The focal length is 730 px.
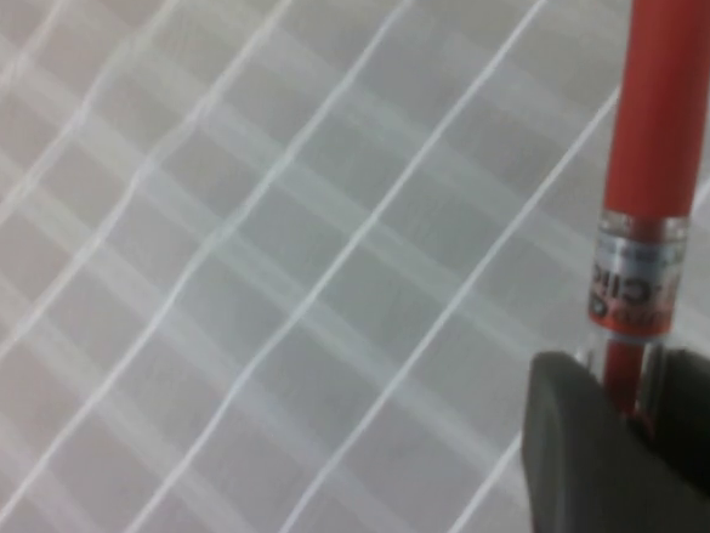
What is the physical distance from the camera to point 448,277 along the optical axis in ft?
0.966

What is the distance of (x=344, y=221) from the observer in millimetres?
311

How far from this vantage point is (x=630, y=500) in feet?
0.222

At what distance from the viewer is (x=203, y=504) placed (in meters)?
0.289

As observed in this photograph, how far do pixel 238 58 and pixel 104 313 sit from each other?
134 mm

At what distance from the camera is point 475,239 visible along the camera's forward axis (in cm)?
29.7

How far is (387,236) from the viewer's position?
1.001ft

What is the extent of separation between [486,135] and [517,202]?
1.29 inches

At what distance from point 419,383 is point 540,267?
6.5cm

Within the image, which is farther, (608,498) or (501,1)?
(501,1)

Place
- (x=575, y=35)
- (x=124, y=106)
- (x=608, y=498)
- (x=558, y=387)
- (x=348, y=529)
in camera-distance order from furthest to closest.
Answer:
(x=124, y=106)
(x=575, y=35)
(x=348, y=529)
(x=558, y=387)
(x=608, y=498)

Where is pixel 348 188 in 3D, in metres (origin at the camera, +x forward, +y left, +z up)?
(0.315, 0.003, 0.033)

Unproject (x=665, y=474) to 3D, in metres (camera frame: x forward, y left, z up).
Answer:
(0.075, -0.031, -0.021)

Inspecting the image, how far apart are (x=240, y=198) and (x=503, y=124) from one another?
11.7 cm

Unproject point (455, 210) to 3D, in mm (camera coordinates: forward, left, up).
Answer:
(302, -41, 23)

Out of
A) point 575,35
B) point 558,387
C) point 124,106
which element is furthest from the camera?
point 124,106

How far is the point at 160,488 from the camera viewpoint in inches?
11.60

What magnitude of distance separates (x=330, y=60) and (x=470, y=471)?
0.189 meters

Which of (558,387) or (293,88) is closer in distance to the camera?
(558,387)

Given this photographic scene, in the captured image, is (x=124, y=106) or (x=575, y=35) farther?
(x=124, y=106)

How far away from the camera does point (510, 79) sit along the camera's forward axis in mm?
314

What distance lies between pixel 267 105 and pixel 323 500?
174 millimetres

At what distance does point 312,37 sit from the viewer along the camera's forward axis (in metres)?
0.340
